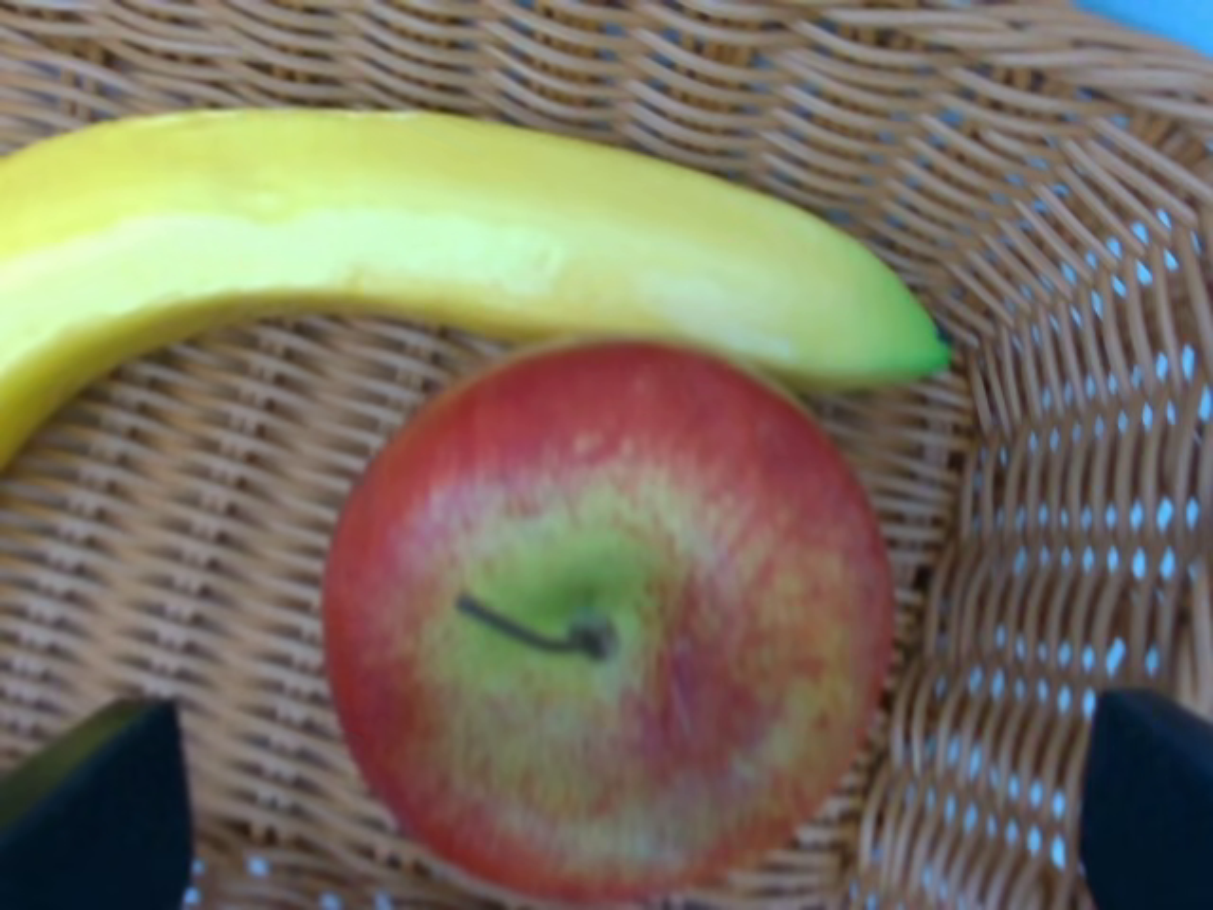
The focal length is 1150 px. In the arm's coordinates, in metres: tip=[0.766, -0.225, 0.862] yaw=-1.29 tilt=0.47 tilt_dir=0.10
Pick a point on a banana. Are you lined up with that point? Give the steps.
Banana: at (162, 228)
Where the gripper would land: (609, 715)
Offset right in the picture ≈ -0.064 m
Offset up in the picture ≈ 0.068 m
Picture right, in the arm's axes = (cos(yaw), sin(yaw)) = (cos(-1.29), sin(-1.29)) = (0.277, -0.961)
Picture up, in the arm's axes = (-sin(yaw), cos(yaw)) = (0.961, 0.277)
Move = offset right × picture right + offset up × picture up = -0.064 × (0.277, -0.961) + 0.068 × (0.961, 0.277) = (0.048, 0.080) m
Goal = tip + move = (0.766, -0.225) + (0.048, 0.080) = (0.814, -0.145) m
Length of the move = √(0.048² + 0.080²) = 0.093 m
Lined up (within 0.02 m)? 0.093 ≥ 0.02, so no
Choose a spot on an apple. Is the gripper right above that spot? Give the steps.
Apple: at (609, 579)
Where the gripper would land: (609, 715)
Offset right in the picture ≈ 0.000 m
Offset up in the picture ≈ 0.017 m
Picture right, in the arm's axes = (cos(yaw), sin(yaw)) = (cos(-1.29), sin(-1.29)) = (0.277, -0.961)
Picture up, in the arm's axes = (-sin(yaw), cos(yaw)) = (0.961, 0.277)
Move = offset right × picture right + offset up × picture up = 0.000 × (0.277, -0.961) + 0.017 × (0.961, 0.277) = (0.016, 0.005) m
Goal = tip + move = (0.766, -0.225) + (0.016, 0.005) = (0.782, -0.220) m
Length of the move = √(0.016² + 0.005²) = 0.017 m
Lined up (within 0.02 m)? 0.017 < 0.02, so yes
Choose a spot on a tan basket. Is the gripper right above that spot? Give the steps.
Tan basket: at (1013, 150)
Where the gripper would land: (609, 715)
Offset right in the picture ≈ 0.068 m
Offset up in the picture ≈ 0.083 m
Picture right, in the arm's axes = (cos(yaw), sin(yaw)) = (cos(-1.29), sin(-1.29)) = (0.277, -0.961)
Picture up, in the arm's axes = (-sin(yaw), cos(yaw)) = (0.961, 0.277)
Move = offset right × picture right + offset up × picture up = 0.068 × (0.277, -0.961) + 0.083 × (0.961, 0.277) = (0.099, -0.042) m
Goal = tip + move = (0.766, -0.225) + (0.099, -0.042) = (0.865, -0.267) m
Length of the move = √(0.099² + (-0.042)²) = 0.108 m
Lined up (within 0.02 m)? 0.108 ≥ 0.02, so no
